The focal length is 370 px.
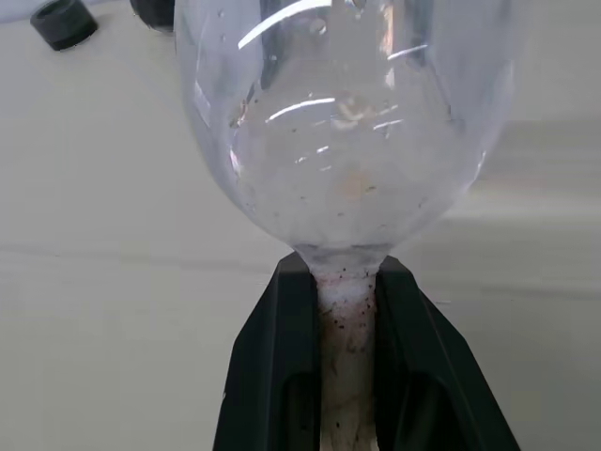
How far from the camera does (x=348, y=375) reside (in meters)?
0.070

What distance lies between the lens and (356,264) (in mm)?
74

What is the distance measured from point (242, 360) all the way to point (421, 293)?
0.036 meters

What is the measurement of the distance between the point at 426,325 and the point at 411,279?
0.012 metres

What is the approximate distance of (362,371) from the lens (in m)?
0.070

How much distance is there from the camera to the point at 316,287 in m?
0.073

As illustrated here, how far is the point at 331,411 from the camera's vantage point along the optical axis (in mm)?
70

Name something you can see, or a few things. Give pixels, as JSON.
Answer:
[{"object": "wine glass", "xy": [344, 121]}]

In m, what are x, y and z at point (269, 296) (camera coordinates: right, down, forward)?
(-0.005, 0.013, 0.071)

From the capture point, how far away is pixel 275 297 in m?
0.069

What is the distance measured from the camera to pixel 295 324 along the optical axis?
63 millimetres

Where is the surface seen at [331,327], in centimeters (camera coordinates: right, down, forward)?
(0.7, 1.9, 7.0)

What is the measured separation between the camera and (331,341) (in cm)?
7.0
